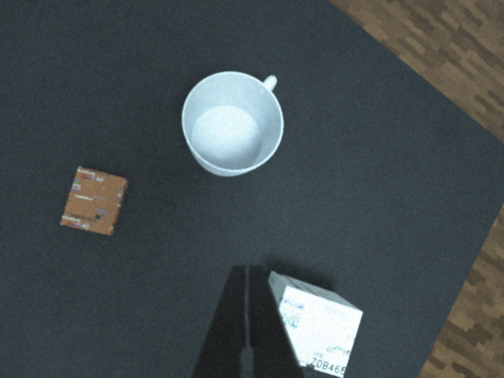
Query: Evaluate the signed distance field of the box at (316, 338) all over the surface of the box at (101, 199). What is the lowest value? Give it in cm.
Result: 18.9
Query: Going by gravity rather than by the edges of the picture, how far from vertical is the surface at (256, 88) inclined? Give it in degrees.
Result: 1
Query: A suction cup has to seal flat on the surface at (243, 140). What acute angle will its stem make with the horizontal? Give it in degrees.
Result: 90
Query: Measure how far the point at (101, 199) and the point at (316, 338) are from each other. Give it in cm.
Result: 27.0
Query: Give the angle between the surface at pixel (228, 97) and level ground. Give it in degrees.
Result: 86
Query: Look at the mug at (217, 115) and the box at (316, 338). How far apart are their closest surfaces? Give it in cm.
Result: 12.3
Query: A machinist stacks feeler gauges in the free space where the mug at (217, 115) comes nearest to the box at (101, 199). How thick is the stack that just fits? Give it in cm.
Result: 7.8
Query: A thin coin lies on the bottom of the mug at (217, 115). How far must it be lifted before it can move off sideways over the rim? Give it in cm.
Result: 7.6
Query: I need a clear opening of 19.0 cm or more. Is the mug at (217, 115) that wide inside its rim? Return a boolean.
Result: False
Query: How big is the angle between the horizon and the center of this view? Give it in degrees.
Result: 79
